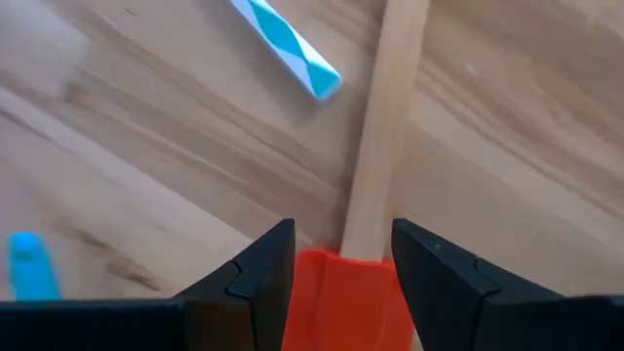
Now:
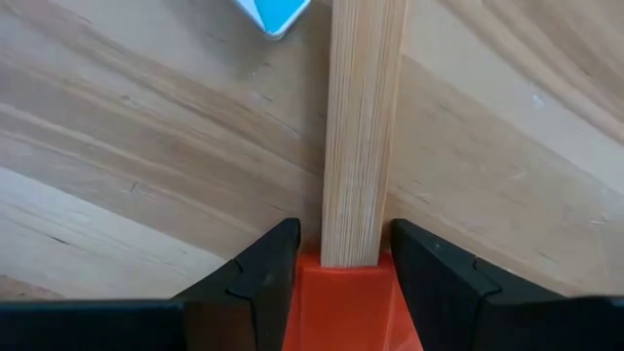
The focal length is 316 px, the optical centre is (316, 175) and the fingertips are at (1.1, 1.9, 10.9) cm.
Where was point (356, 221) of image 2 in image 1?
[369, 224]
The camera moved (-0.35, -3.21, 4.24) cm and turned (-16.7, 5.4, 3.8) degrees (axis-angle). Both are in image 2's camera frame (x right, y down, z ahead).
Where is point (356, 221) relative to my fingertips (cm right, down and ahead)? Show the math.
Match in image 1: (369, 224)
Lens distortion: small
With the camera's turn undone = (369, 224) rotated by (16.7, -5.4, -3.8) degrees = (339, 129)
Parallax in y = 129 - 221 = -92 px
Pixels from centre = 129 - 175 = -46 px
Depth = (focal length * move down - pixels from centre * move ahead) / parallax = (316 * (-3.21) - (-46) * 4.24) / (-92) = (-1014.36 - (-195.04)) / (-92) = -819.32 / (-92) = 8.9 cm
Right of the camera = (x - centre x) * depth / focal length = (356 - 316) * 8.9 / 316 = 1.1 cm
Down from the camera = (y - centre y) * depth / focal length = (221 - 175) * 8.9 / 316 = 1.3 cm
From the fingertips = (right, down, depth) - fingertips = (1.1, 1.3, 8.9) - (1.1, 1.9, 10.9) = (0.0, -0.6, -2.0) cm
Would closing now pinch that exact spot? maybe
